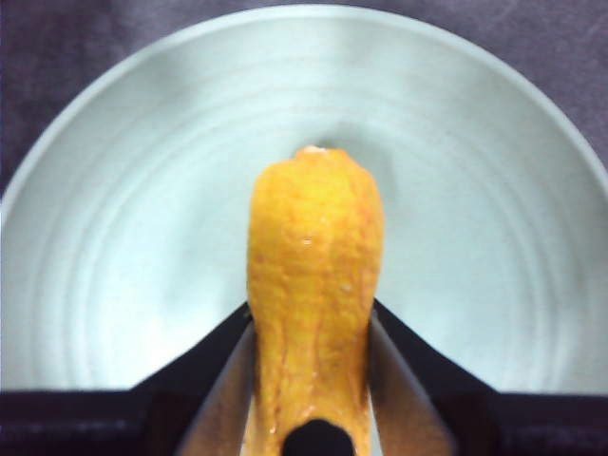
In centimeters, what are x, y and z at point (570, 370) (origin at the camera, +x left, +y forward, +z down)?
(-8.6, 14.3, 4.8)

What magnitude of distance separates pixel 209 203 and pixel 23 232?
0.180 feet

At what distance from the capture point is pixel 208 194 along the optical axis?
0.145 meters

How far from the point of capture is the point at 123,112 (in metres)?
0.128

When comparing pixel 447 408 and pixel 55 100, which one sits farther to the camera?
pixel 55 100

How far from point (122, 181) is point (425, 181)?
0.100m

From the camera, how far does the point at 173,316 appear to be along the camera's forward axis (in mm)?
148

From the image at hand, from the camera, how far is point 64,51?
0.147 metres

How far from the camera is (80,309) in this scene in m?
0.144

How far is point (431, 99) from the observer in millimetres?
134

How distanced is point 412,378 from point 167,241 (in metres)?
0.095

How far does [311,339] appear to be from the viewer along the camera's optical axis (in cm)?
10.2

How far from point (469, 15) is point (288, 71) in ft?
0.225

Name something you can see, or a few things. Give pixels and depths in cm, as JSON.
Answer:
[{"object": "corn", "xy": [314, 247], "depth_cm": 10.4}, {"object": "plate", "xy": [113, 237], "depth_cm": 14.3}]

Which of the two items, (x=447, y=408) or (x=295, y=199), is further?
(x=295, y=199)

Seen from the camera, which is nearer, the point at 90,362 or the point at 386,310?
the point at 386,310

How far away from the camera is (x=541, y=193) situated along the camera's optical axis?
5.37 inches

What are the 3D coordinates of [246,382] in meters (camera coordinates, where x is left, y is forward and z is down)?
(0.017, 0.109, 0.040)
